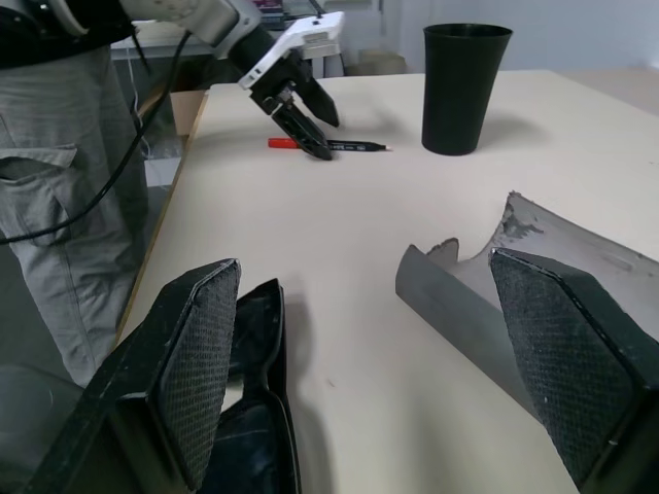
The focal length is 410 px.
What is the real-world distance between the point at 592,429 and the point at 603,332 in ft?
0.05

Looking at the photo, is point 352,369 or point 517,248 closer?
point 352,369

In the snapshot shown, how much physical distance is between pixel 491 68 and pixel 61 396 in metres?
0.49

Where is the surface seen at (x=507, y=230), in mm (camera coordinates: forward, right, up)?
(272, 124, 11)

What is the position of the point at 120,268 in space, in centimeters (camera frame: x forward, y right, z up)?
(84.9, -42.8, -4.5)

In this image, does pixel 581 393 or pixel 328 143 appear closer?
pixel 581 393

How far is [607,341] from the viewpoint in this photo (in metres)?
0.06

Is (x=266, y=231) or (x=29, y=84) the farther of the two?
(x=29, y=84)

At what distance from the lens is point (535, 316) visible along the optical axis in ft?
0.27

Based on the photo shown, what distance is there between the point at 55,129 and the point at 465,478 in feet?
2.35

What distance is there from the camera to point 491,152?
1.376 feet

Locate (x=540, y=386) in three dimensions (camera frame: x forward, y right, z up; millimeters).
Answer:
(81, 44, -28)

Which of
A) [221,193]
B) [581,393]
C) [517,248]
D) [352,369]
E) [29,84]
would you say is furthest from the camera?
[29,84]

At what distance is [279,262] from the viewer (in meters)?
0.28

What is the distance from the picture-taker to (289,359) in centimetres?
21.9

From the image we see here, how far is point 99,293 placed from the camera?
0.84 m

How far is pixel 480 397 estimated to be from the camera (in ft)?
0.64

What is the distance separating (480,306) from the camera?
19.8cm

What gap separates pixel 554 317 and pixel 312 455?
13.7 centimetres

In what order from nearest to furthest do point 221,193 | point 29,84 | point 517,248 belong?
point 517,248 → point 221,193 → point 29,84

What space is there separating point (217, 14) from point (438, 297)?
324 millimetres

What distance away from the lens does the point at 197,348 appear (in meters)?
0.07
